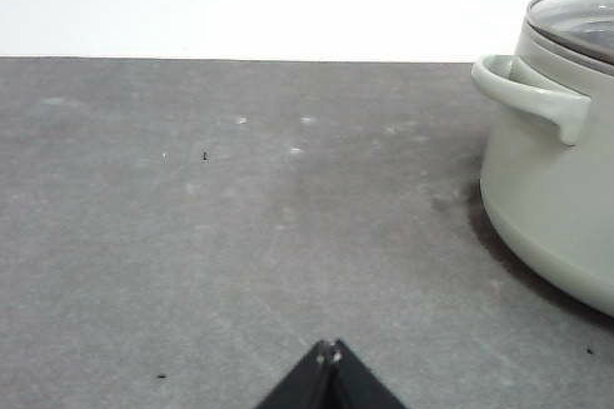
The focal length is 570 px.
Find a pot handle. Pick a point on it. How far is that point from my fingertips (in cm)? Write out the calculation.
Where the fingertips would meet: pixel (329, 359), depth ≈ 13.3 cm
Pot handle: pixel (535, 93), depth ≈ 26.9 cm
Ahead = object depth - fingertip depth = 26.9 - 13.3 = 13.6 cm
Right of the fingertips ≈ 9.7 cm
Down from the fingertips ≈ -9.8 cm
Total distance = √(ahead² + right² + down²) = √(13.6² + 9.7² + (-9.8)²) = 19.4 cm
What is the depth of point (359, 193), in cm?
43.6
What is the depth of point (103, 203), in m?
0.406
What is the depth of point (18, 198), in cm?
40.6
